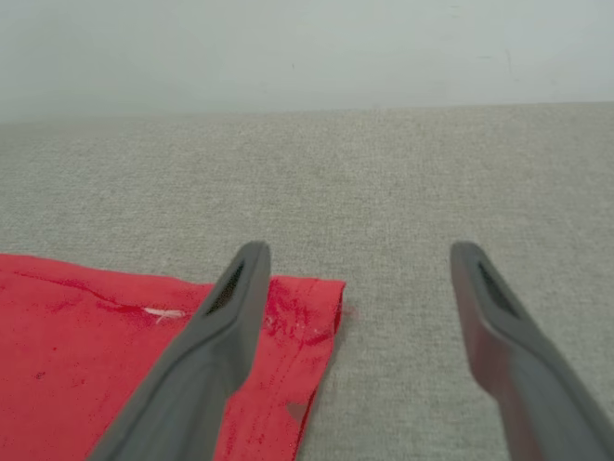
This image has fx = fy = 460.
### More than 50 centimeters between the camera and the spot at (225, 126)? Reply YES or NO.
NO

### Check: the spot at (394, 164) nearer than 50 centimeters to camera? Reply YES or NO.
YES

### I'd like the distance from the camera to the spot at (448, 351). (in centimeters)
It's about 17.8 centimeters away.

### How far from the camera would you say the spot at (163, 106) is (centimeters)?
I'd say 56.4 centimeters.

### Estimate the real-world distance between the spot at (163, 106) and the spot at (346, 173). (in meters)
I get 0.364 meters.

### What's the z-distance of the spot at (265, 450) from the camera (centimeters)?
It's 15.7 centimeters away.

